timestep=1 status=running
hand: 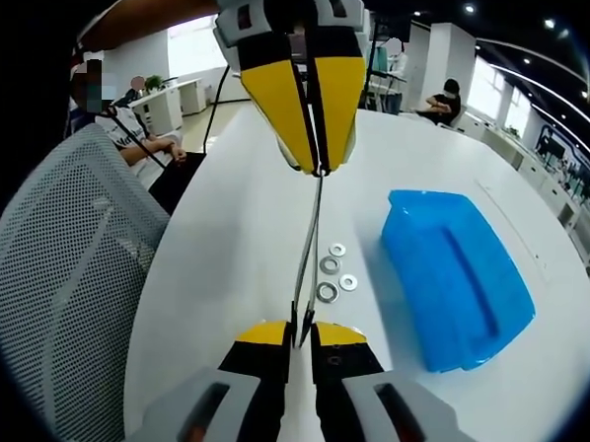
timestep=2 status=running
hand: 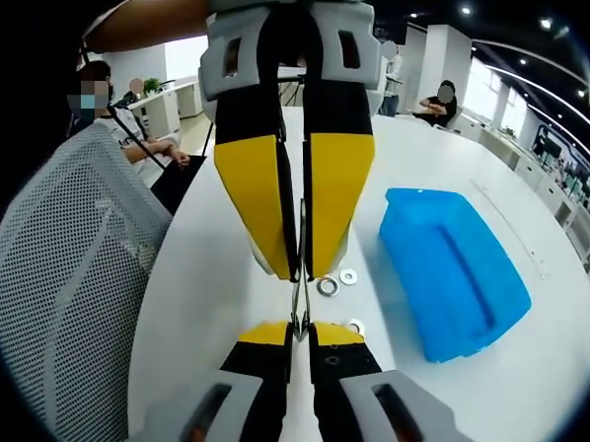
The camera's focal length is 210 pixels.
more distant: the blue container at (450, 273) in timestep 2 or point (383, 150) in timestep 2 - point (383, 150) in timestep 2
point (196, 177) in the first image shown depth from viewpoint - 11.5 in
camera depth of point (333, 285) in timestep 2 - 6.8 in
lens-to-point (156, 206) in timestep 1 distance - 8.4 in
